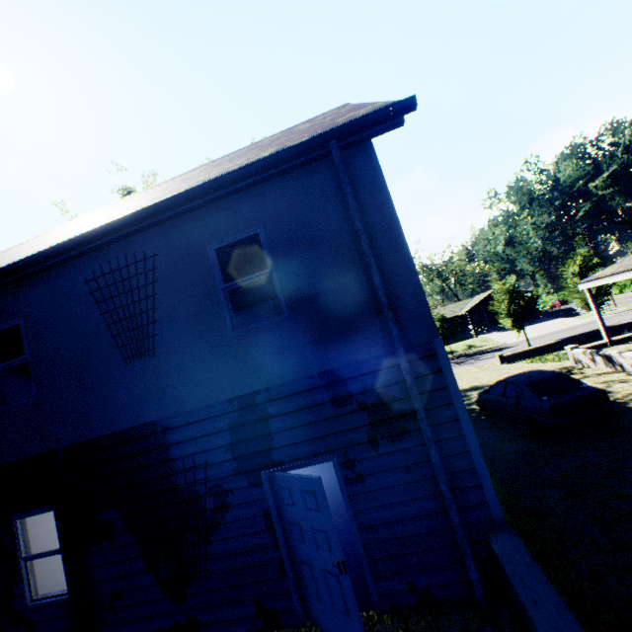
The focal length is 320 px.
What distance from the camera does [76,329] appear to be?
580 centimetres

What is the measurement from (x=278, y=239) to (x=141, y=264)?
2564 mm

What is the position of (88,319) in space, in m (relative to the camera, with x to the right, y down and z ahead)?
(-4.15, 0.06, 5.77)

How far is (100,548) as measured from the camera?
5410 millimetres

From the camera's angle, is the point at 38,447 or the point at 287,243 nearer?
the point at 287,243

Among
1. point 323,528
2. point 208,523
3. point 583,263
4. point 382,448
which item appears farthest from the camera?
point 583,263

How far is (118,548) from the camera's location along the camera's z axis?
17.5 ft

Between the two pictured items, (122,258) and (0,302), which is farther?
(0,302)

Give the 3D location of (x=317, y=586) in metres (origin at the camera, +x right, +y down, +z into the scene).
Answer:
(0.02, 3.83, 4.48)

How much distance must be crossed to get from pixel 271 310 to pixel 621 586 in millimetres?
13565

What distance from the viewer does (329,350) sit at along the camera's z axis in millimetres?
4895

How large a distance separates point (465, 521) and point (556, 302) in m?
83.8

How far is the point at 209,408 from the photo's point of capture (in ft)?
17.1

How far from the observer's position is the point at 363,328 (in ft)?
15.8

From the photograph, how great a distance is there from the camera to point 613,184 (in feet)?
226

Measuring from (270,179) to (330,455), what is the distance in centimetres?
450

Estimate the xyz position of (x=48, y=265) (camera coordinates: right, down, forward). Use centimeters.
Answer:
(-493, -94, 583)

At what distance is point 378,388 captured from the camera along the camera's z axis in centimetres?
472

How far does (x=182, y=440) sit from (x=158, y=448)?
0.47m

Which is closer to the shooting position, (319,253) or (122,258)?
(319,253)

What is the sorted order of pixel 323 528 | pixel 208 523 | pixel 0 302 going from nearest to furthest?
pixel 323 528
pixel 208 523
pixel 0 302

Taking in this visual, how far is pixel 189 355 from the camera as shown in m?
5.34

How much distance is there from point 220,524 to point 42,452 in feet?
11.9
